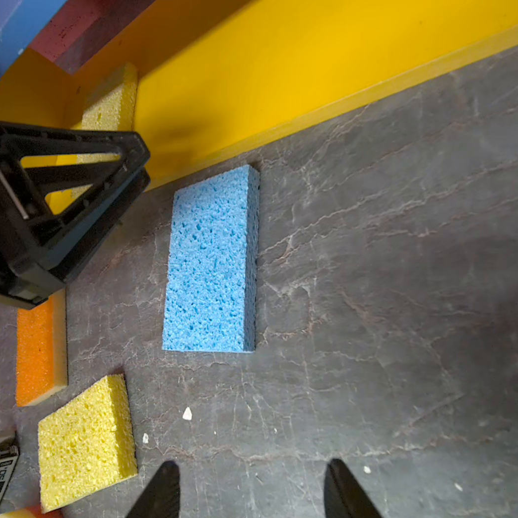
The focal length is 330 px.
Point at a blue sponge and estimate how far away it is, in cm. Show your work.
Location: (214, 232)
Edges: (208, 351), (213, 177)
Span in pixels = √((213 - 208)² + (351 - 177)²) = 174 px
Actual span ≈ 11.8 cm
Depth = focal length · actual span / span in pixels = 330 · 11.8 / 174 = 22.4 cm
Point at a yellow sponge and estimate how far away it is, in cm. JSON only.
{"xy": [85, 435], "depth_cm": 28.0}
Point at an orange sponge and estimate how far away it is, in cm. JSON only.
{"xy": [42, 323], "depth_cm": 35.4}
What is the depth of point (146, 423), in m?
0.263
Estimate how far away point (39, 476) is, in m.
0.340
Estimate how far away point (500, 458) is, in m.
0.137
